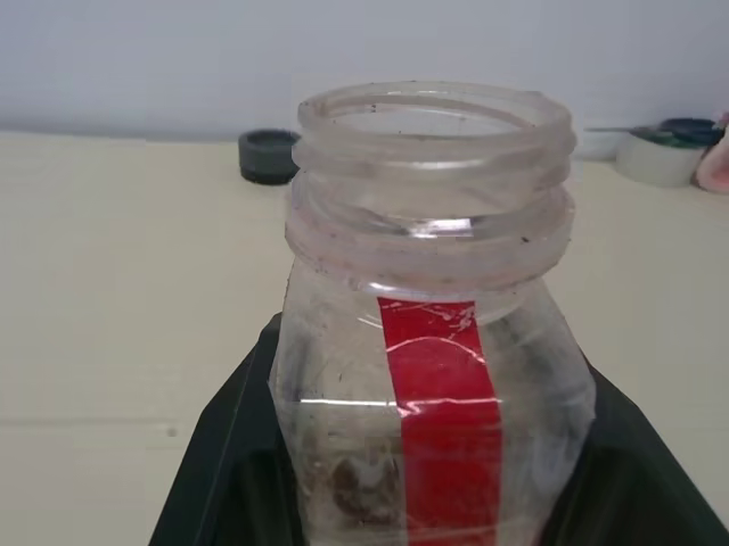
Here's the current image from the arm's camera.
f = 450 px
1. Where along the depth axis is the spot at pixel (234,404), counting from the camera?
2.7 inches.
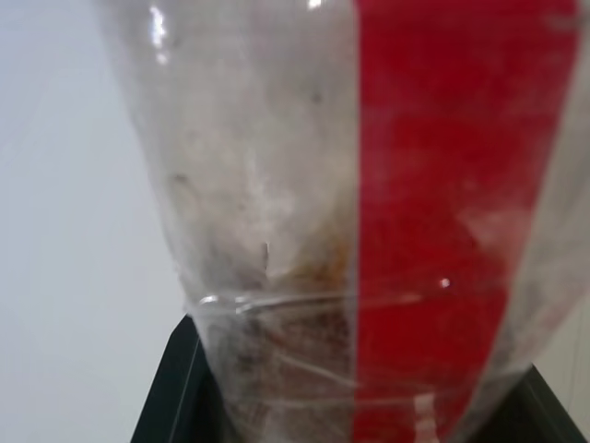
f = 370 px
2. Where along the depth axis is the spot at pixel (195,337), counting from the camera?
2.8 inches.
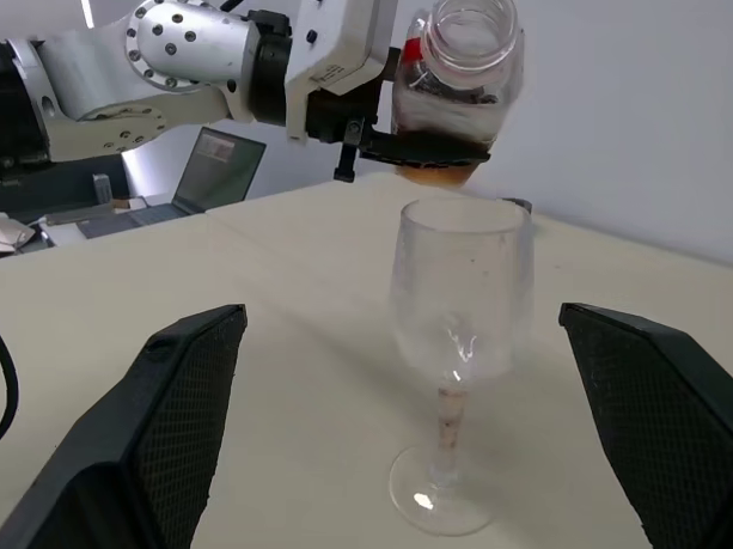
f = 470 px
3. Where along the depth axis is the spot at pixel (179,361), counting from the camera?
2.8 inches.
